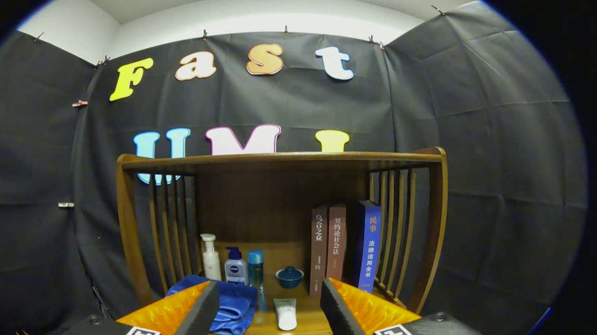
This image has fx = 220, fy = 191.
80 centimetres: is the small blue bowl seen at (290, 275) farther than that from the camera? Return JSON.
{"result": false}
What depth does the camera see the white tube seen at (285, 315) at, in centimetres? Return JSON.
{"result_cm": 34.5}
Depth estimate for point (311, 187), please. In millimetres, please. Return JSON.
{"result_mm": 643}
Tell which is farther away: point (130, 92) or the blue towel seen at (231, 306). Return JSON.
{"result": "point (130, 92)"}
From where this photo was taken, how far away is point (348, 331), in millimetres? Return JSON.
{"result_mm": 70}
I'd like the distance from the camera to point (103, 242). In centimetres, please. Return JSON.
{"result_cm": 78.2}
